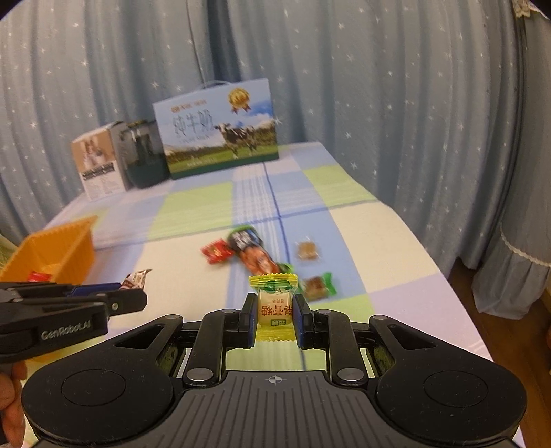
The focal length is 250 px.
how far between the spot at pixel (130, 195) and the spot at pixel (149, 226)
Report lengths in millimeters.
225 millimeters

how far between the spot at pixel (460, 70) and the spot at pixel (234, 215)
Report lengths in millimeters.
977 millimeters

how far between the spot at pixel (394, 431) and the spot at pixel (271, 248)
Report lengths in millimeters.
304 millimeters

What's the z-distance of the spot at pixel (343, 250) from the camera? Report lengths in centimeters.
31.5 centimeters

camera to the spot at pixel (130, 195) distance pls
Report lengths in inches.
22.8 inches

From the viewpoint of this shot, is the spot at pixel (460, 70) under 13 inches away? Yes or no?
no

